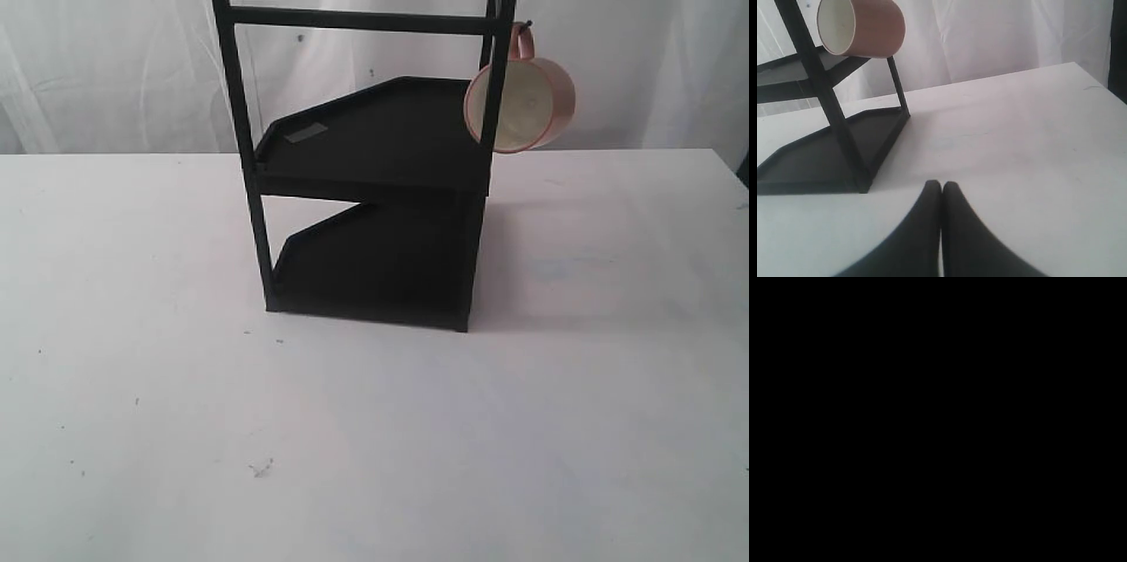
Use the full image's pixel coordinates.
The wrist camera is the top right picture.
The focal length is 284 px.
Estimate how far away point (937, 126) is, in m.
0.564
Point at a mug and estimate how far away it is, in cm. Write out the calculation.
Pixel: (864, 26)
Edge pixels: (818, 29), (905, 29)
Size in pixels = 905 - 818 = 87 px
Actual size ≈ 11.6 cm
Distance from the camera = focal length * actual size / size in pixels = 284 * 11.6 / 87 = 37.9 cm
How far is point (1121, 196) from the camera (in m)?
0.323
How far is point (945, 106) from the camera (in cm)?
63.9
